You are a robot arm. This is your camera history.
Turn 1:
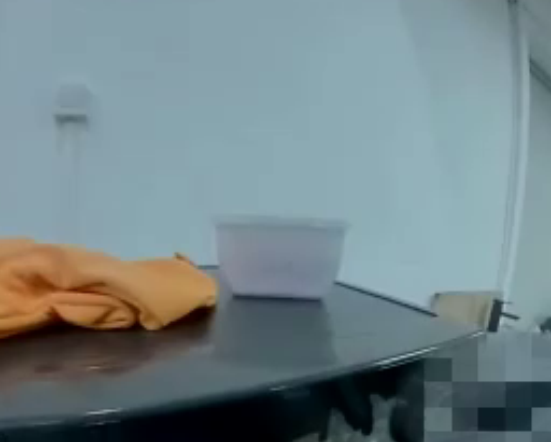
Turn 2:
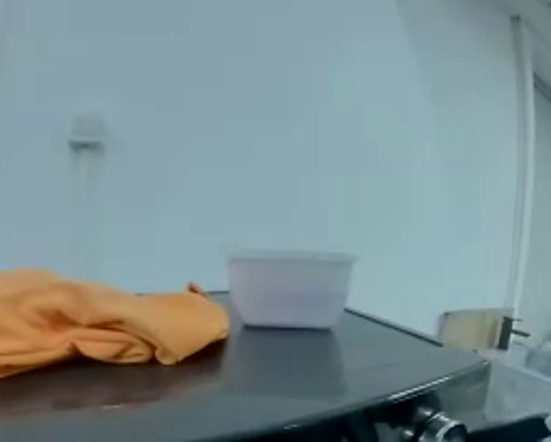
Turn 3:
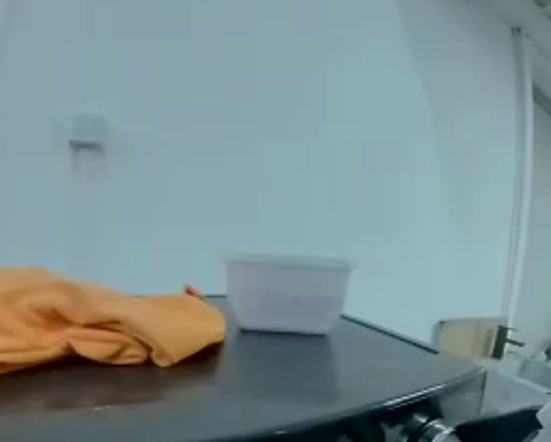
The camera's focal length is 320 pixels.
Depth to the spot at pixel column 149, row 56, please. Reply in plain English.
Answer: 34.9 inches, roughly.
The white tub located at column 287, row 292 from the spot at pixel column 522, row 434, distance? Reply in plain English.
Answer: Somewhere around 11.0 inches.
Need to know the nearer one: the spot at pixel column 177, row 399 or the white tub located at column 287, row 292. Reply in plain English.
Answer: Pretty sure it's the spot at pixel column 177, row 399.
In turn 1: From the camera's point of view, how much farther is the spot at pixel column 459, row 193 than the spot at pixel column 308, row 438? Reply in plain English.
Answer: That's about 47.9 inches.
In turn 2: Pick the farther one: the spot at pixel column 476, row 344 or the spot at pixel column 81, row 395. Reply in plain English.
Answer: I think the spot at pixel column 476, row 344.
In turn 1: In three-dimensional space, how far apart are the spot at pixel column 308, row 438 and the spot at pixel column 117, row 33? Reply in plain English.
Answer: They're about 39.9 inches apart.
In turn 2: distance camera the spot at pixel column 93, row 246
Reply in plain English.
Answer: The spot at pixel column 93, row 246 sits about 31.8 inches away.
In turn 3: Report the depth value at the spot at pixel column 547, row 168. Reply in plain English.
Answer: Around 82.7 inches.
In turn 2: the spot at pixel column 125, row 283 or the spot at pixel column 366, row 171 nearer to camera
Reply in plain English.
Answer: It's the spot at pixel column 125, row 283.
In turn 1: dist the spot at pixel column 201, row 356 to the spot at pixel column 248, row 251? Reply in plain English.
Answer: Around 7.3 inches, point to point.
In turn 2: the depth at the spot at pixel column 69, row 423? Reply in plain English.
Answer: It's roughly 5.8 inches from the lens.
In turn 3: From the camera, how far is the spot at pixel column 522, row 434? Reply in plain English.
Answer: Depth: 7.3 inches.
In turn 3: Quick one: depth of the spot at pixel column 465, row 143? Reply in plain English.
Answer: 54.6 inches from the camera.
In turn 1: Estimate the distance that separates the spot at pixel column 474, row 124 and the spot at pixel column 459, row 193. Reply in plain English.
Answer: 13.9 inches
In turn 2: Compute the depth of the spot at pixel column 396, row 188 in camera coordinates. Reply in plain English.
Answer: The depth is 46.9 inches.
